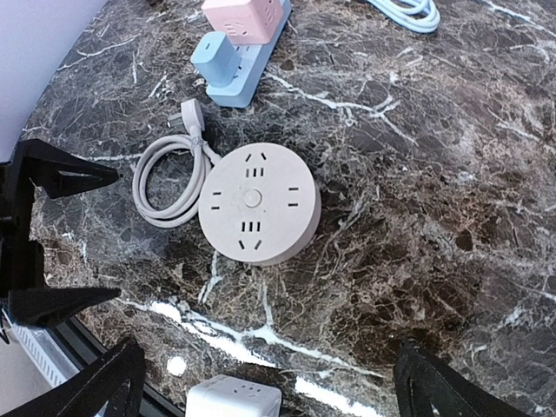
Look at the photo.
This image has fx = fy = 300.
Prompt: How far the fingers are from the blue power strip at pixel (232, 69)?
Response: Looks like 0.27 m.

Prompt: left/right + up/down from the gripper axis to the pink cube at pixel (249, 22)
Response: It's 0.02 m left and 0.14 m up in the gripper's frame.

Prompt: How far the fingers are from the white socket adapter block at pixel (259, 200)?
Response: Looks like 0.15 m.

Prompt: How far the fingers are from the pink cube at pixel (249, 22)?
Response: Looks like 0.29 m.

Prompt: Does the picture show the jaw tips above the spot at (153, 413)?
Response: Yes.

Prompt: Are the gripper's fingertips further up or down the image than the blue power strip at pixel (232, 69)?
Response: The gripper's fingertips are further down in the image.

